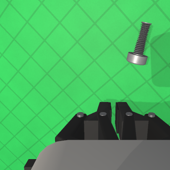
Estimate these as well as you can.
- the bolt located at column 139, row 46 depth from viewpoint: 117 mm.
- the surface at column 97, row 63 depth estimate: 142 mm.
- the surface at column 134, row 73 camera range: 135 mm.
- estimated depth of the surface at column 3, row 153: 211 mm.
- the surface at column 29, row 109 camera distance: 179 mm.
